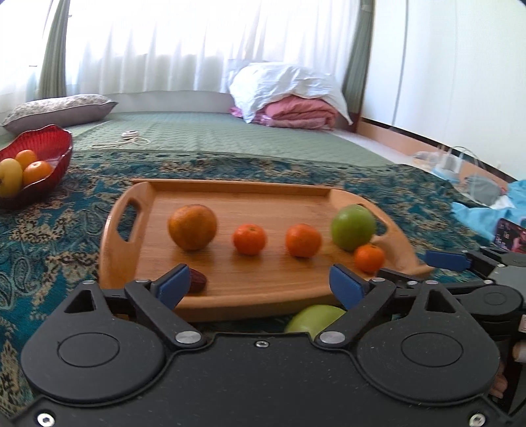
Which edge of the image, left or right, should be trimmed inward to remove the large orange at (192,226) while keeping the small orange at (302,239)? Left.
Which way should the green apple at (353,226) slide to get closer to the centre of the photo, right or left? Left.
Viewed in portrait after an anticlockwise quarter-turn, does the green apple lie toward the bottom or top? Top.
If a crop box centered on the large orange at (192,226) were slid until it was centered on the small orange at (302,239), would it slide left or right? Right.
